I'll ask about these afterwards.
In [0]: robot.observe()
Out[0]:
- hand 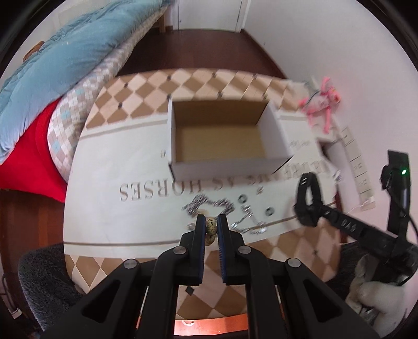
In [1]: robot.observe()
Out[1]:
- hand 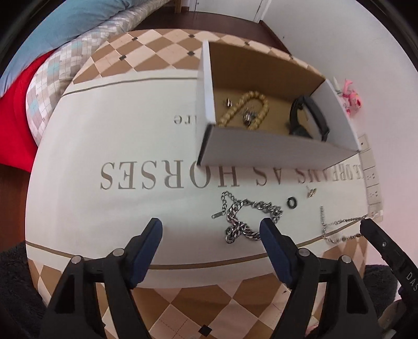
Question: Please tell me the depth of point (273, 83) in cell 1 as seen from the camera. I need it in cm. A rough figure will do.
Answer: 18 centimetres.

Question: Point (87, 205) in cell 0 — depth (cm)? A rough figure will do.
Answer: 23 centimetres.

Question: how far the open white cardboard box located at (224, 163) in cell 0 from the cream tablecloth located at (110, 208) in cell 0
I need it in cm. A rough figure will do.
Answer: 21 centimetres.

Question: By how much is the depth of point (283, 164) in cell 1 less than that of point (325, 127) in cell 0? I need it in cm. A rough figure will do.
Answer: 51 centimetres.

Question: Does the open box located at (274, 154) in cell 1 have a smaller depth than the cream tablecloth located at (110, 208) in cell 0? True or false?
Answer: True.

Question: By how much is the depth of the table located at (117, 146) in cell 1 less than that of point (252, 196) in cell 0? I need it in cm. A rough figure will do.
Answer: 12 centimetres.

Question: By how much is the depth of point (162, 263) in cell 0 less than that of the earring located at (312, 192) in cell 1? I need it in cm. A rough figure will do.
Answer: 11 centimetres.

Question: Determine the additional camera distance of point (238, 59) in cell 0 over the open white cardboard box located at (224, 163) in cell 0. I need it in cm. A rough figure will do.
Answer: 97 centimetres.

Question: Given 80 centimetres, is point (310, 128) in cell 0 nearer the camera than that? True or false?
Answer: True.

